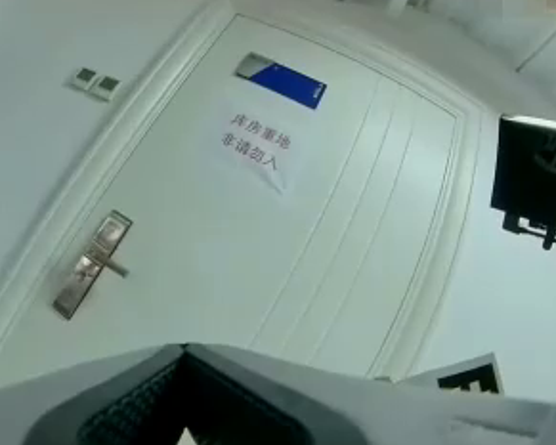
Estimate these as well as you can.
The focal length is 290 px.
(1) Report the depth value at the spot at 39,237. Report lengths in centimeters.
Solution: 61.7 cm
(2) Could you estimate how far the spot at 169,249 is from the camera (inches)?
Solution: 28.3 in
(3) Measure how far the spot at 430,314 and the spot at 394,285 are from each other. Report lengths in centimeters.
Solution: 15.3 cm
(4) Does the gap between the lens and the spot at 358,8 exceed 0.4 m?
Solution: yep
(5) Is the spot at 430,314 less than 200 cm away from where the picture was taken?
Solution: yep
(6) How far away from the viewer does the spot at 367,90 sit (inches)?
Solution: 38.4 in
